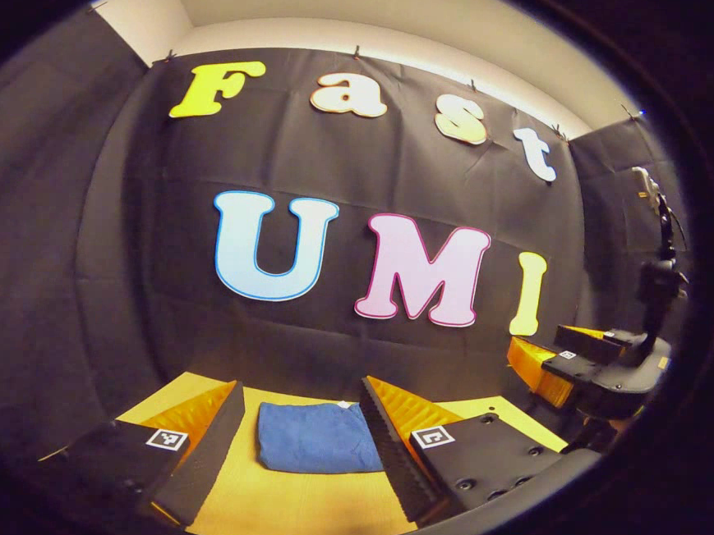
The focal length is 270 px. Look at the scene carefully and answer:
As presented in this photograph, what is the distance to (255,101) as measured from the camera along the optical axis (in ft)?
1.935

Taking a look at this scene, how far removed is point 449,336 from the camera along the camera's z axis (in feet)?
2.205

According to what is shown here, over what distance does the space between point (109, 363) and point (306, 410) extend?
59.9 centimetres

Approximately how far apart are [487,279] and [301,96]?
0.819m

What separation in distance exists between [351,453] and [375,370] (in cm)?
27.0

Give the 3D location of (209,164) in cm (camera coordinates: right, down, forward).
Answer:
(-36.4, -31.1, 55.3)

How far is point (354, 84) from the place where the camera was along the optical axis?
67.0 centimetres

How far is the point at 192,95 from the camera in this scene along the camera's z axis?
21.20 inches

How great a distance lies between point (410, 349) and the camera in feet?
2.133

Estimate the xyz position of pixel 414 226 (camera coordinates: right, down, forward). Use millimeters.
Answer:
(150, -116, 658)

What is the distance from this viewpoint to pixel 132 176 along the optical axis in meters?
0.498

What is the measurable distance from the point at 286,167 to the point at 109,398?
0.954m

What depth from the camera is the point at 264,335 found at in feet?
1.931

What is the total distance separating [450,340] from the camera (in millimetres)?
673
